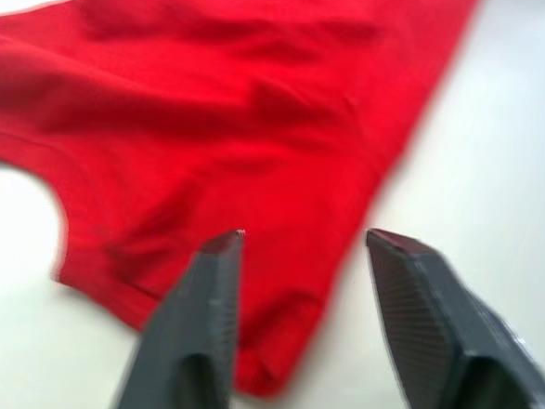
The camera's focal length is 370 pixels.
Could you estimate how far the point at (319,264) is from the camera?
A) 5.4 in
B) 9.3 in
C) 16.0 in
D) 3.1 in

A)

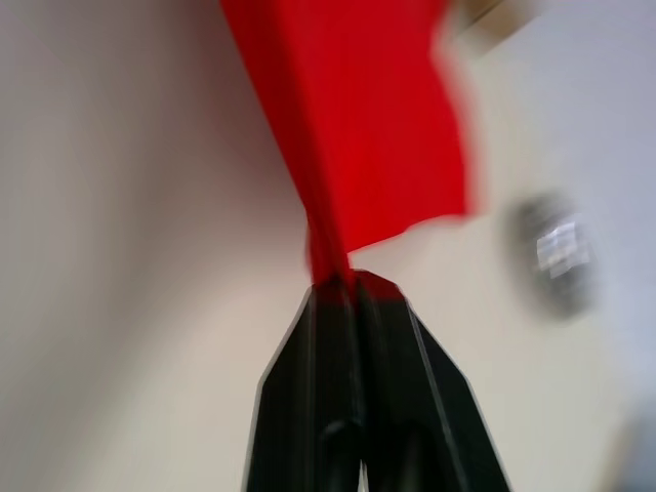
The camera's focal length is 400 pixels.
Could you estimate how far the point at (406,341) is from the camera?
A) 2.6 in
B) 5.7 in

A)

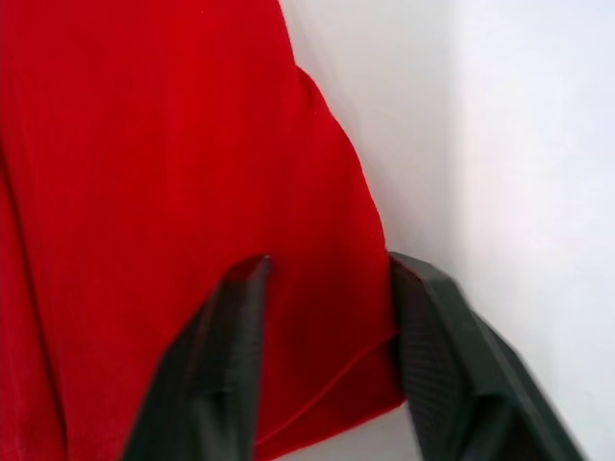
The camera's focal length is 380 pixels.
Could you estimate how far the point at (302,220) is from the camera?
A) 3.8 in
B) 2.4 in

A)

